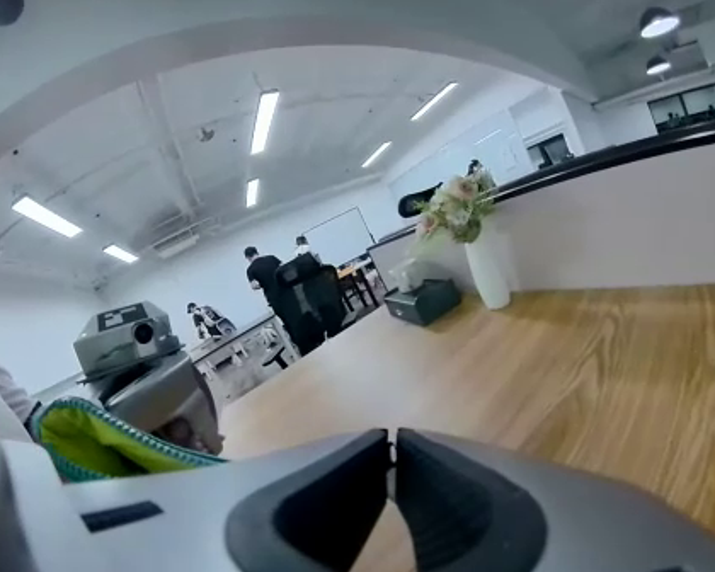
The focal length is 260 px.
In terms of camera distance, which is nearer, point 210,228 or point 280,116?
point 280,116

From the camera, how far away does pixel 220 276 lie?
17.128 feet

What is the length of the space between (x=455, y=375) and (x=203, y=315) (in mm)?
4898

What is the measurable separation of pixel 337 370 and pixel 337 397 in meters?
0.139

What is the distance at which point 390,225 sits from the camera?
577.7 cm

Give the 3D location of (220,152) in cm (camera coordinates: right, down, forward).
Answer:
(-224.2, -214.9, 376.0)

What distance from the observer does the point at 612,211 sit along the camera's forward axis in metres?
0.323

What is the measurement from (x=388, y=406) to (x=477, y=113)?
556.3cm

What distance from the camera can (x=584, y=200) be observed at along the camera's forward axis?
1.180 ft

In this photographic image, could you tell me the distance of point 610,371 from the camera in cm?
22.8

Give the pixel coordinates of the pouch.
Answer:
[106, 441]

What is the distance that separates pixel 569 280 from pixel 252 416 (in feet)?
2.835

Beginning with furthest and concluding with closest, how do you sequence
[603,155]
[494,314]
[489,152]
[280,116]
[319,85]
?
[489,152] > [280,116] > [319,85] > [494,314] > [603,155]

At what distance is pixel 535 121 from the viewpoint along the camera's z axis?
3374 millimetres

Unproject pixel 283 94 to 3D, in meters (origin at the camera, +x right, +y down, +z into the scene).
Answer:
(-1.066, -2.601, 3.076)

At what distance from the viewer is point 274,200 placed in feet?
18.720

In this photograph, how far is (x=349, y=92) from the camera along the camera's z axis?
3.478 meters

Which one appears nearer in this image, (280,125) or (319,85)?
(319,85)
